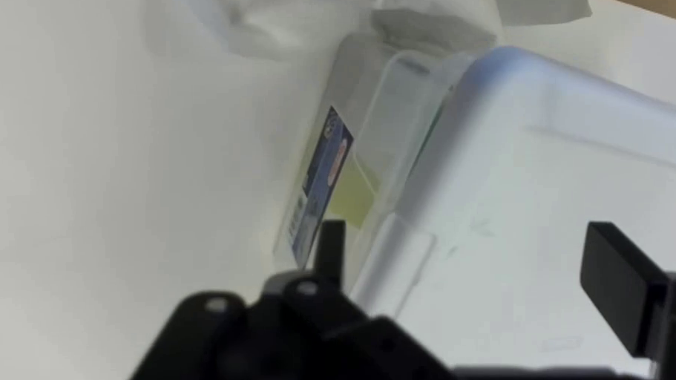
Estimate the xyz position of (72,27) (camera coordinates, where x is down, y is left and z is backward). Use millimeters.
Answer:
(-71, 115, -242)

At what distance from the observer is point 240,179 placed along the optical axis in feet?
1.033

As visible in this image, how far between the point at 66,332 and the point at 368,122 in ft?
0.694

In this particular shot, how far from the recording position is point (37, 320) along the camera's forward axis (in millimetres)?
308

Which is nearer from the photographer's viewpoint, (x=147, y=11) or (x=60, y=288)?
(x=147, y=11)

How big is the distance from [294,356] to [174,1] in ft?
0.653

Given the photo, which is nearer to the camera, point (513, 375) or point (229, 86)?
point (513, 375)

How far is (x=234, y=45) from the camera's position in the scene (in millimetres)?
274

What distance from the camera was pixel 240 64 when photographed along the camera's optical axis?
280 millimetres

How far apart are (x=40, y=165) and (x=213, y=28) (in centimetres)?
10.5

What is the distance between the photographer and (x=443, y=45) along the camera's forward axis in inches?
10.75

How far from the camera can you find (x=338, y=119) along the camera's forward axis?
291mm

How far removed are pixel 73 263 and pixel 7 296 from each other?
1.38 inches

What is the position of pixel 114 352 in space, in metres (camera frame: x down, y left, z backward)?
(0.100, 0.136, -0.341)

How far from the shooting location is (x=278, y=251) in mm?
351

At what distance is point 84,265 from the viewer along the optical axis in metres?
0.302

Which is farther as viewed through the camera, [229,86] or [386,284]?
[229,86]

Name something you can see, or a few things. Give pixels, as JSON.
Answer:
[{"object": "lid", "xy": [523, 206]}]
